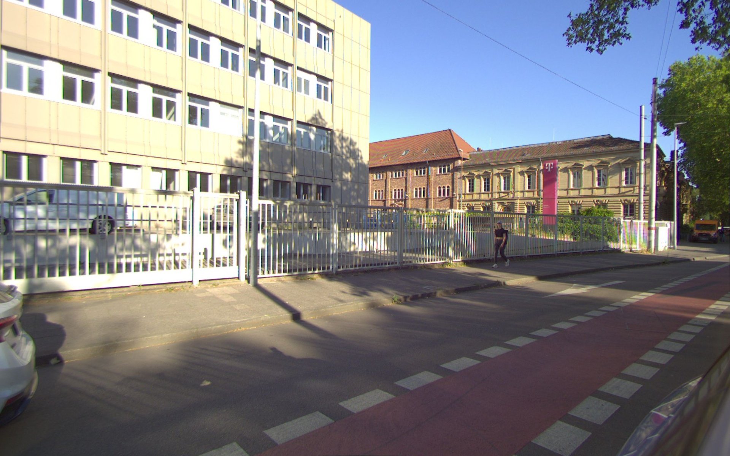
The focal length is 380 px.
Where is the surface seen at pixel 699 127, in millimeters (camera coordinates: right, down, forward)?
(36468, -9890, 40525)

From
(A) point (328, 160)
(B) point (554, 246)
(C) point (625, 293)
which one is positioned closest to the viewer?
(C) point (625, 293)

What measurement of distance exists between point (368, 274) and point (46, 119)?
850 inches

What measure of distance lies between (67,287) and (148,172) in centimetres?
2006

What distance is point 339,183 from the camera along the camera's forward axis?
37.1 metres

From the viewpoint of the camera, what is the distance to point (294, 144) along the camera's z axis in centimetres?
3288

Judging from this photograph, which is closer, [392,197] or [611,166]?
[611,166]

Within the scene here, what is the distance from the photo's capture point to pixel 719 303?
7.68 meters

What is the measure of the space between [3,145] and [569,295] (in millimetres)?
26338

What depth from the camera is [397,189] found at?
66.7 meters

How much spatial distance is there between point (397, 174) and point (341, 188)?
3102 cm

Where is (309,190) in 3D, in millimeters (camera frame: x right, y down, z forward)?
(-4640, -2892, 34772)

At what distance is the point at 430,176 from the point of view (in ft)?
202

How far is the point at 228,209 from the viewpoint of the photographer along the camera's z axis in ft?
28.6

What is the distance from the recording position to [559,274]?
1248cm

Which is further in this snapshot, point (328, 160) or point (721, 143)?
point (721, 143)

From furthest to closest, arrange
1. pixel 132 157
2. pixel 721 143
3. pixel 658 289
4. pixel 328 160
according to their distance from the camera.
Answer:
pixel 721 143 > pixel 328 160 > pixel 132 157 > pixel 658 289

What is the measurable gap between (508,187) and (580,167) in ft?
30.2

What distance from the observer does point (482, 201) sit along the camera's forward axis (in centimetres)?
5576

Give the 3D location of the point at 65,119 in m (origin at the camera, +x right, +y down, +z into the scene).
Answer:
(-16.82, -5.70, 21.52)

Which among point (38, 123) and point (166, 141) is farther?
point (166, 141)

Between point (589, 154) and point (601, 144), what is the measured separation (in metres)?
2.02

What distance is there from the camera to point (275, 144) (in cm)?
3174
